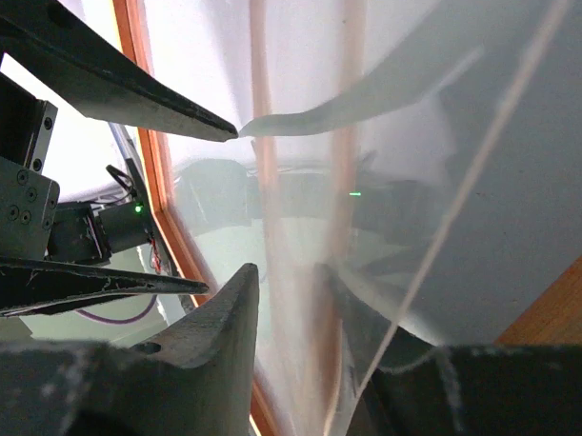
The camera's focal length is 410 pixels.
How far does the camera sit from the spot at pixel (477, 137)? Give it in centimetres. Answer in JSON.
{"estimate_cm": 8.2}
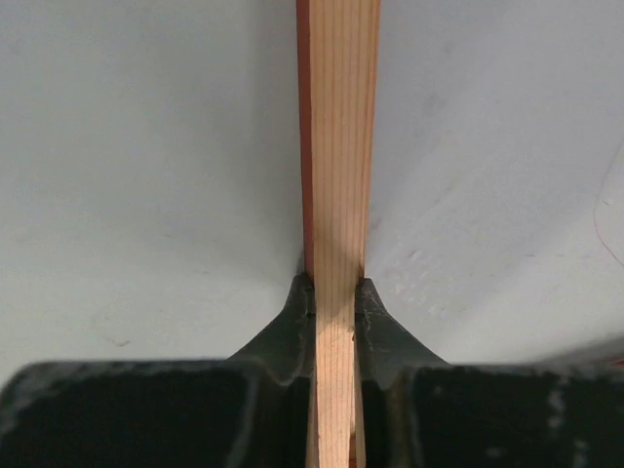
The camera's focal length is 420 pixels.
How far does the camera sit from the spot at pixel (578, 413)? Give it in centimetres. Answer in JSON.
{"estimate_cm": 3.0}
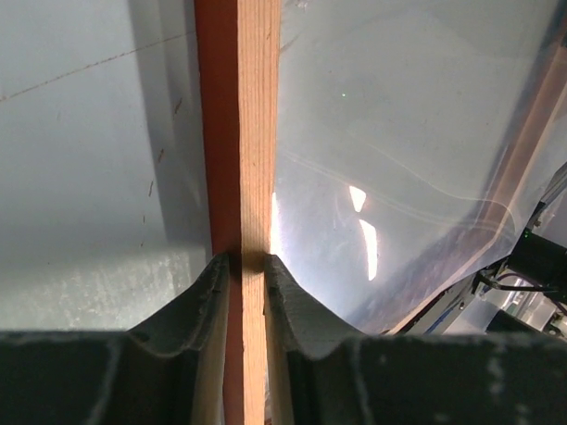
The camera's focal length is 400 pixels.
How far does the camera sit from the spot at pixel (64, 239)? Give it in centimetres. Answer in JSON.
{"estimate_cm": 10.9}
